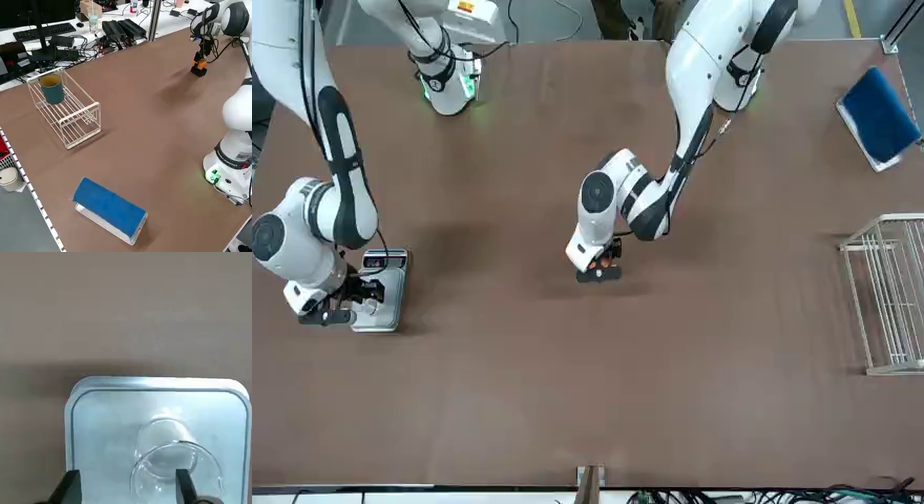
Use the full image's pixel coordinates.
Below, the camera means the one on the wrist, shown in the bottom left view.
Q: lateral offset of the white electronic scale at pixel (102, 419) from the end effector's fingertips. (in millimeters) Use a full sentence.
The side-to-side move that centers the gripper on the white electronic scale at pixel (102, 419) is 23 millimeters left.
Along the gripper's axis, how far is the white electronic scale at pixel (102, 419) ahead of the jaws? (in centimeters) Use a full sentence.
Along where the gripper points, the separation between its tips and the white electronic scale at pixel (102, 419) is 4.6 centimeters.
